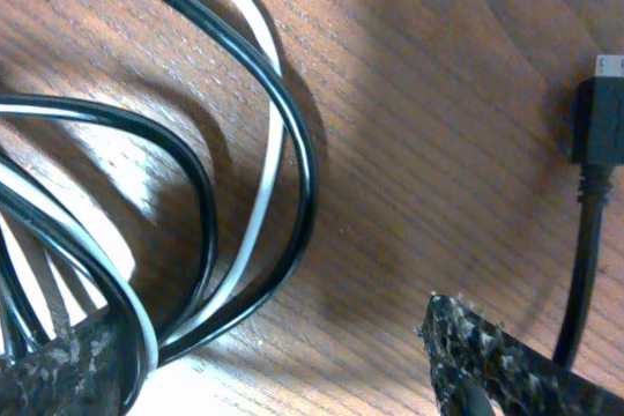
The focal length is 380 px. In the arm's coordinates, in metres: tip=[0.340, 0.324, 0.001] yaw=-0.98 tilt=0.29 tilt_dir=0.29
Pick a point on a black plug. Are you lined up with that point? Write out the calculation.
Black plug: pixel (607, 116)
Where the gripper would land: (266, 324)
Gap right in the image ≈ 0.083 m
Gap up in the image ≈ 0.057 m
Image right, in the arm's axes = (cos(yaw), sin(yaw)) = (cos(-0.98), sin(-0.98)) = (0.557, -0.830)
Image up, in the arm's axes = (-sin(yaw), cos(yaw)) = (0.830, 0.557)
Move = gap right · image right + gap up · image up = 0.083 · (0.557, -0.830) + 0.057 · (0.830, 0.557) = (0.094, -0.037) m
New position = tip + move = (0.340, 0.324) + (0.094, -0.037) = (0.434, 0.287) m
Length of the move = √(0.094² + (-0.037)²) = 0.101 m
Lined up (within 0.02 m)? 0.101 ≥ 0.02, so no
